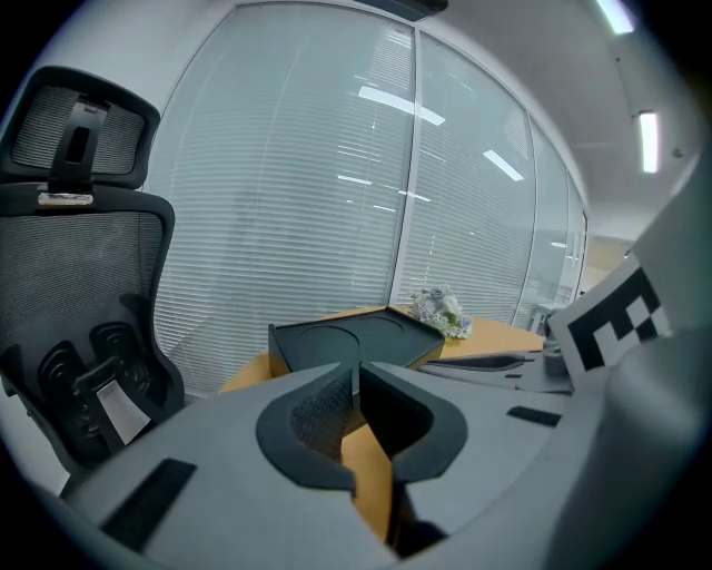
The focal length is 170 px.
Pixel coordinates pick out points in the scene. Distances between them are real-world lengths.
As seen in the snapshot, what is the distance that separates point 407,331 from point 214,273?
64.5 centimetres

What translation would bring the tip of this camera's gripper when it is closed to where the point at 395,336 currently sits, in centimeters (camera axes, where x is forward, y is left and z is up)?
(13.1, -5.1, -2.6)

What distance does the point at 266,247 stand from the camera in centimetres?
52.5

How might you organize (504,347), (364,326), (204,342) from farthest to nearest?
(204,342), (504,347), (364,326)

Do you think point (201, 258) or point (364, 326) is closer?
point (364, 326)

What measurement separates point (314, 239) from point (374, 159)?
368 mm

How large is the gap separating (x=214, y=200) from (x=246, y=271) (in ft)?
0.90

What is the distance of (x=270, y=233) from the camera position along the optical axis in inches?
20.34

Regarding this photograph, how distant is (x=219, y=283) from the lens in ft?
1.67

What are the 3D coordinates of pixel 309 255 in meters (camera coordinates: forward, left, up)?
(0.566, 0.160, 0.098)

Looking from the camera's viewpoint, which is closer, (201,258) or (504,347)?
(504,347)

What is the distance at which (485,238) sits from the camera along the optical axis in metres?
0.73

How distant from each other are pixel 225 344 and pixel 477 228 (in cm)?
125.6

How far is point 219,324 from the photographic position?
0.54m

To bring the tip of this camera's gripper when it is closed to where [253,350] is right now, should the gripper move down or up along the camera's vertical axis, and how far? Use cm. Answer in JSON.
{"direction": "down", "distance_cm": 21.7}

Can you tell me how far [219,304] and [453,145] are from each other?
1.19 m

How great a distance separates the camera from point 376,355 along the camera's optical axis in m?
0.19

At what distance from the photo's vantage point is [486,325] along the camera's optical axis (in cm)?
51.8

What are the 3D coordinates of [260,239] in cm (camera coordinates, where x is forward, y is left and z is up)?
(51.4, 32.0, 14.8)

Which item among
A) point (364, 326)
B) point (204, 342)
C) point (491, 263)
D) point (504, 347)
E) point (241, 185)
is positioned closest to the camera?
point (364, 326)

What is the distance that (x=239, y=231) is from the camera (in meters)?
0.49

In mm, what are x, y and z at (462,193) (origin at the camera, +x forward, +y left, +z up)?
(640, -486, 415)

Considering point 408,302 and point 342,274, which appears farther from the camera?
point 408,302

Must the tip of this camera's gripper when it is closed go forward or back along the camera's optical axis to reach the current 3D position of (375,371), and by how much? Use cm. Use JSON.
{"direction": "back", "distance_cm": 2.0}

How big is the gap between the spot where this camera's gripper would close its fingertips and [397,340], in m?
0.14

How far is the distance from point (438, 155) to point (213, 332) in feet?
3.89

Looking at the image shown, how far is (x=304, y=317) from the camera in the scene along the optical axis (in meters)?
0.61
